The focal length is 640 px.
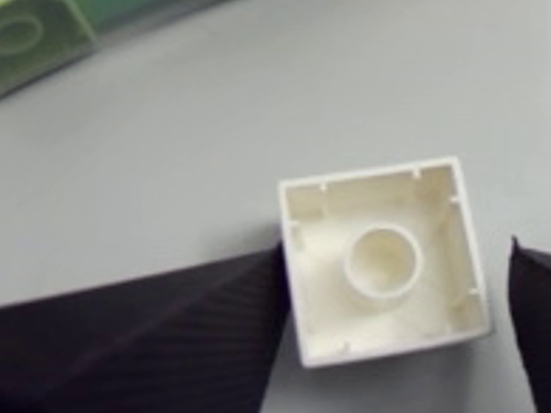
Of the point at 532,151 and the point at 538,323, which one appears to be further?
the point at 532,151

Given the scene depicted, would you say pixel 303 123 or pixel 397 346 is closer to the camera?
pixel 397 346

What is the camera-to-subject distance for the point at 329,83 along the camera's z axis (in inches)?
5.43

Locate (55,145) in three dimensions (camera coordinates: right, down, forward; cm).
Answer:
(-5.1, -1.2, 14.1)

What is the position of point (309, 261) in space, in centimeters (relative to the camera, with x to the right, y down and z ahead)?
(0.5, 0.9, 10.6)

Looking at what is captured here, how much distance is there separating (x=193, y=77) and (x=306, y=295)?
0.203 ft

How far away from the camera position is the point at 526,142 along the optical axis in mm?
129

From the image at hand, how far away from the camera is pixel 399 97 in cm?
13.5

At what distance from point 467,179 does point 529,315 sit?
42 mm

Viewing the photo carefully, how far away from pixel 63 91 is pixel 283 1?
0.057m

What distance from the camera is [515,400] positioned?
116mm

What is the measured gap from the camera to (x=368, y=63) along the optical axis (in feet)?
0.453

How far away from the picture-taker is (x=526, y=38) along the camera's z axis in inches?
5.34

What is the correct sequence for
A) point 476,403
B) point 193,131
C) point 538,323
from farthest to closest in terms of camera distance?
1. point 193,131
2. point 476,403
3. point 538,323

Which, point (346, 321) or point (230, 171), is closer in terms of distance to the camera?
point (346, 321)

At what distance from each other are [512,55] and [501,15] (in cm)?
1.1

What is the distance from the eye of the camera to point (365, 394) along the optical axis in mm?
120

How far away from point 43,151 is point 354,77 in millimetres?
73

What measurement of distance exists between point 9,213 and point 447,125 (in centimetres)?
10.0

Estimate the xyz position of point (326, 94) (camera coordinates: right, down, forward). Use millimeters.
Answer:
(11, -24, 137)

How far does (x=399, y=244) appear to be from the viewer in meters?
0.101

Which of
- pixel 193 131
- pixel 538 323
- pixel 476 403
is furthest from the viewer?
pixel 193 131

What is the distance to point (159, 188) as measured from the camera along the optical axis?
0.136 m
